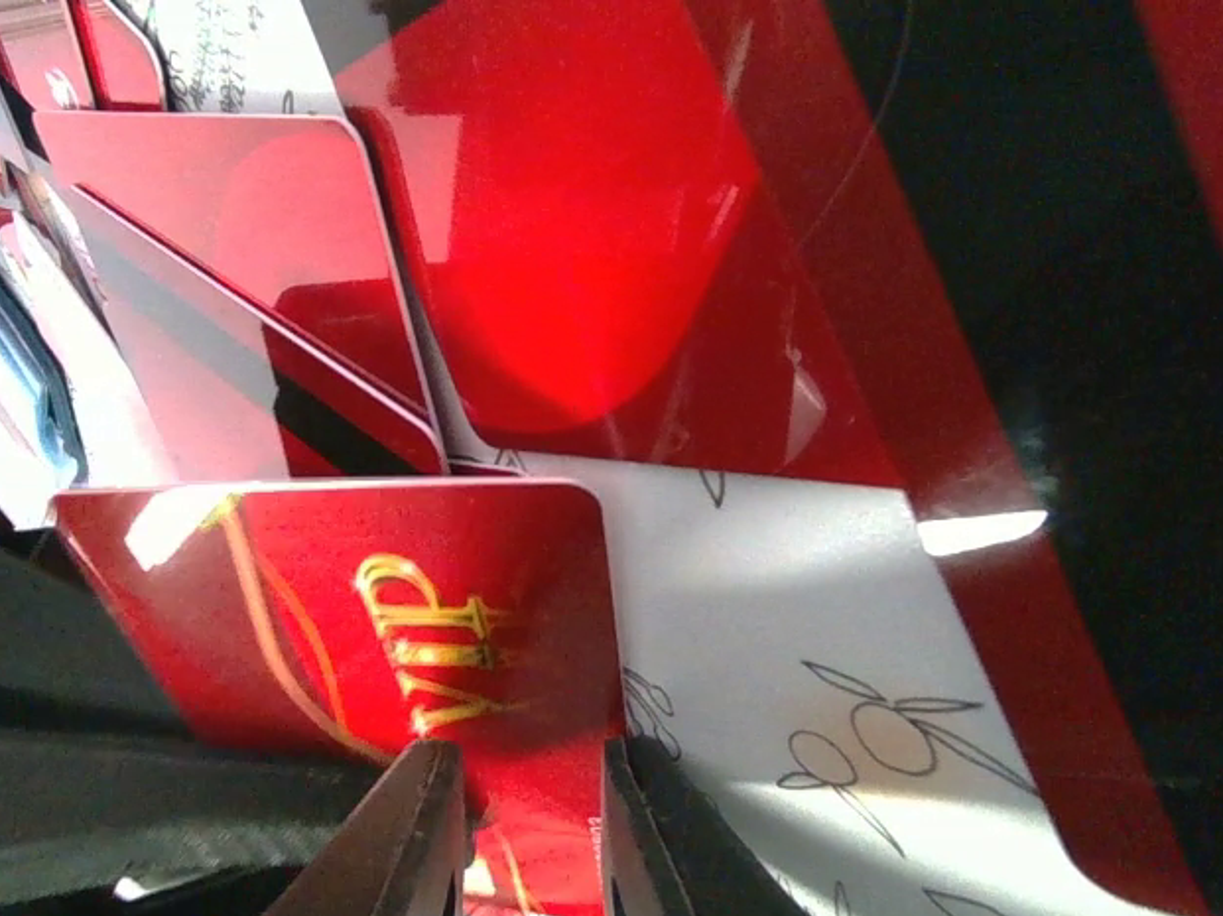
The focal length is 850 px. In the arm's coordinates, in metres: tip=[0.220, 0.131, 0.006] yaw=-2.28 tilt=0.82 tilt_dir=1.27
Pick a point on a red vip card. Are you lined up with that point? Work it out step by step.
Red vip card: pixel (355, 615)
Where the gripper would land if it went straight down: (546, 781)
Offset right in the picture: about -0.018 m
Offset up in the picture: about 0.021 m
Picture right, in the arm's axes = (cos(yaw), sin(yaw)) = (cos(-2.28), sin(-2.28)) = (-0.651, -0.759)
Picture up, in the arm's axes = (-sin(yaw), cos(yaw)) = (0.759, -0.651)
Move = offset right * picture right + offset up * picture up = -0.018 * (-0.651, -0.759) + 0.021 * (0.759, -0.651) = (0.028, 0.000) m
Target = tip + move = (0.220, 0.131) + (0.028, 0.000) = (0.248, 0.131) m
Distance to move = sqrt(0.028^2 + 0.000^2) = 0.028 m
Lined up (within 0.02 m)? 0.028 >= 0.02, so no
